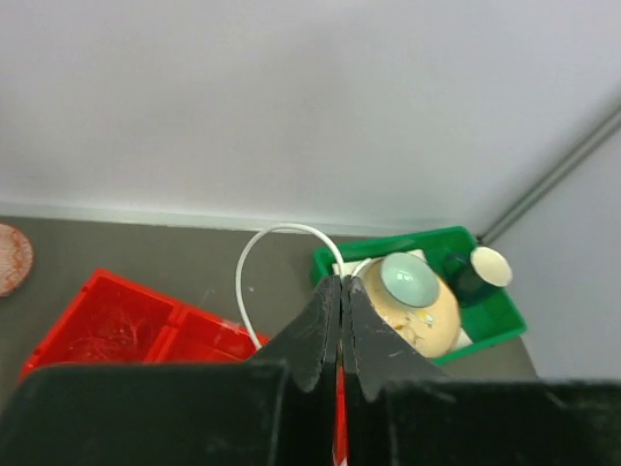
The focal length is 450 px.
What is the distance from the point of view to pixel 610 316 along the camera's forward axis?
2.503 ft

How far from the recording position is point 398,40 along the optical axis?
59.2 cm

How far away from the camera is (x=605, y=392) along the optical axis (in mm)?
31

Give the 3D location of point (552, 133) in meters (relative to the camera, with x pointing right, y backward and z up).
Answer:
(0.447, -0.798, 0.184)

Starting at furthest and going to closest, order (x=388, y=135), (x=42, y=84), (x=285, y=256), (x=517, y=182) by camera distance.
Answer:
(x=517, y=182), (x=285, y=256), (x=388, y=135), (x=42, y=84)

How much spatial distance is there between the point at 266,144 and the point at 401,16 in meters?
0.272

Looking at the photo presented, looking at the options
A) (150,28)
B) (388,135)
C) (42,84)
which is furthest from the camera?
(388,135)

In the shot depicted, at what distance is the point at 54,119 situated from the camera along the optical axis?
0.610 meters

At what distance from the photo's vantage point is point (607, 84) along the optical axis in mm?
720

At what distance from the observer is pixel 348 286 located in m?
0.131

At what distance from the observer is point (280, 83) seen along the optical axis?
620mm

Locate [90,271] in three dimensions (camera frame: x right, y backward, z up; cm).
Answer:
(-32.4, -68.2, -5.7)

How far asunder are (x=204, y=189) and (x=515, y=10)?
53.9 cm

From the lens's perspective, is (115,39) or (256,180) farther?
(256,180)

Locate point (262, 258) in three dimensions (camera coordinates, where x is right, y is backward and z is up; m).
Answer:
(-0.083, -0.796, -0.045)

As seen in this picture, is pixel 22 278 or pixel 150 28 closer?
pixel 150 28

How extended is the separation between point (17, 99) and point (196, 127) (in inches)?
8.52

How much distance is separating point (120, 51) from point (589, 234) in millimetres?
826

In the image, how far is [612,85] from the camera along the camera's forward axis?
0.725 meters

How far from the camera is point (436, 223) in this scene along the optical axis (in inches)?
38.72

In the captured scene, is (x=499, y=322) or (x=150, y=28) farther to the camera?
(x=499, y=322)

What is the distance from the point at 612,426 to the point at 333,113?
2.220 feet

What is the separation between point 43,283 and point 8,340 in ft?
0.288
